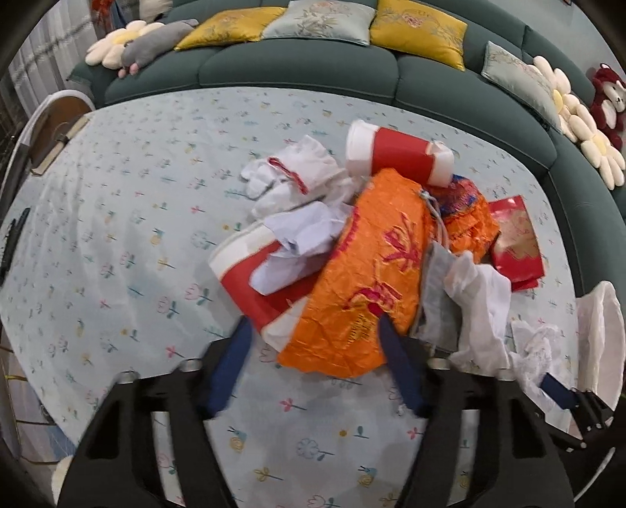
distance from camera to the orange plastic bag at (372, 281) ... 4.9 inches.
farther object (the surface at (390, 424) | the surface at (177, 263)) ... The surface at (177, 263).
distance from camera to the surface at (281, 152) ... 9.5 inches.
